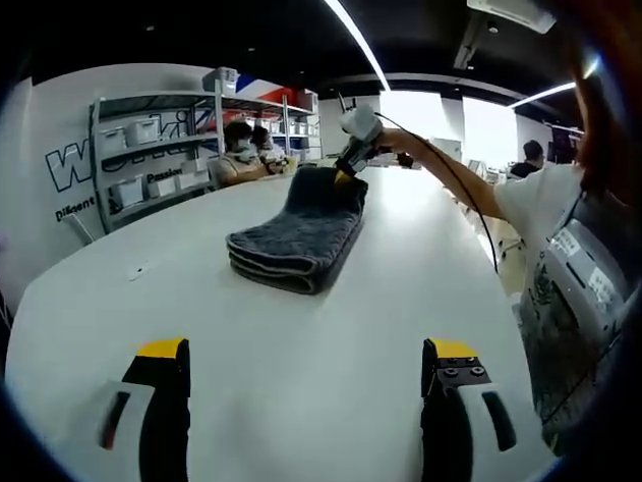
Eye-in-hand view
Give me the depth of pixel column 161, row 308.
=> Approx. 22.0 centimeters.
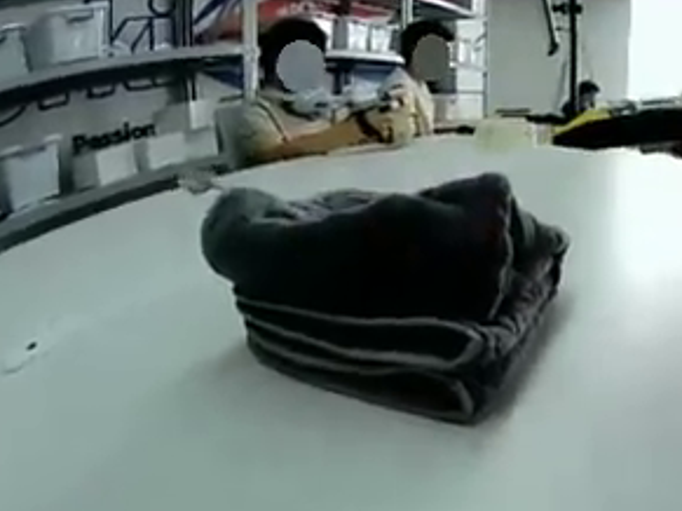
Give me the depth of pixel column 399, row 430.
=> Approx. 21.1 centimeters.
